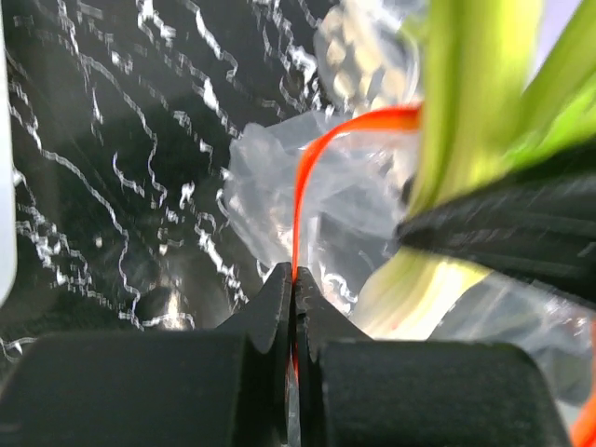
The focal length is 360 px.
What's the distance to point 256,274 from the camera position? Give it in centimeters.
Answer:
34.3 cm
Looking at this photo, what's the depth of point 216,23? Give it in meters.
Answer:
0.367 m
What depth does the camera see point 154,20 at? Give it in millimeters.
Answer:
338 mm
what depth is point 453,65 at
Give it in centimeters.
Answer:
10.8 cm
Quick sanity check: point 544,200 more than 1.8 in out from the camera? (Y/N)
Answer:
Y
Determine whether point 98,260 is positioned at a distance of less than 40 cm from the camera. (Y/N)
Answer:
Y
